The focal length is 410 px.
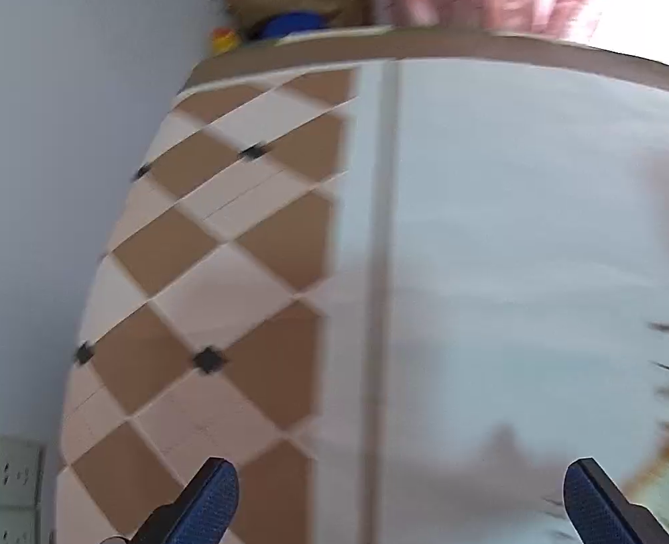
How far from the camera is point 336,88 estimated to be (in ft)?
0.72

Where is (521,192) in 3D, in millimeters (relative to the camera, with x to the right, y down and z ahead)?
(80, -37, 165)

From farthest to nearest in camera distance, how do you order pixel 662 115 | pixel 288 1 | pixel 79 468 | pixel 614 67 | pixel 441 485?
pixel 288 1 → pixel 614 67 → pixel 662 115 → pixel 79 468 → pixel 441 485

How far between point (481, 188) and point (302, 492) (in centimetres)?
14.2

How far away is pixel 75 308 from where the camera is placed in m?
0.53

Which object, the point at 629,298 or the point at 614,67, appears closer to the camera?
the point at 629,298

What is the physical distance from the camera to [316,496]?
0.13 metres

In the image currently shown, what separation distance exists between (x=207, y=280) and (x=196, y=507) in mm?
110

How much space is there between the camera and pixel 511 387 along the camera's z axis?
13.0 centimetres

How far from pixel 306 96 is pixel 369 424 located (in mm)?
178

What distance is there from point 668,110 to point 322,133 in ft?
0.68

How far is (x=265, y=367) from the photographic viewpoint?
0.15m

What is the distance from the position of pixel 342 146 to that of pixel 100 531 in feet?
0.69

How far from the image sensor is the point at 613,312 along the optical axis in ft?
0.44

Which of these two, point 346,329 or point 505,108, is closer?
point 346,329

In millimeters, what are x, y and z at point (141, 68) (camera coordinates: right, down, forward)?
(-350, -368, 611)

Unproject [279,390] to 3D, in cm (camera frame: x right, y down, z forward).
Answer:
(-2.1, 4.3, 14.8)

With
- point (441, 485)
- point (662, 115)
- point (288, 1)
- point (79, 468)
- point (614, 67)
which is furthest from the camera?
point (288, 1)

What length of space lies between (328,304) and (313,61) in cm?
16.6

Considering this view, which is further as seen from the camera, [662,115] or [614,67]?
[614,67]

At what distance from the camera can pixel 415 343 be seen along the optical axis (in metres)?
0.14

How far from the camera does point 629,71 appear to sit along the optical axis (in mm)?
196

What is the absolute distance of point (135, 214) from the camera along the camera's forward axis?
0.682 ft
